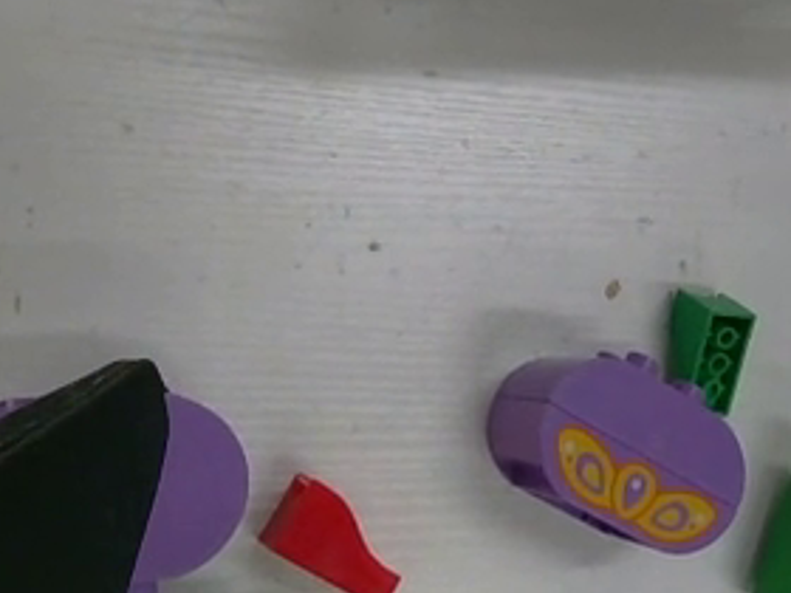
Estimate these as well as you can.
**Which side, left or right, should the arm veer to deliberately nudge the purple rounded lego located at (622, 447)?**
Right

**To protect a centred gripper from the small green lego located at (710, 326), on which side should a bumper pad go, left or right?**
Right

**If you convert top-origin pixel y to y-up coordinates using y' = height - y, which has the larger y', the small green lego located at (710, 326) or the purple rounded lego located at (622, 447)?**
The small green lego

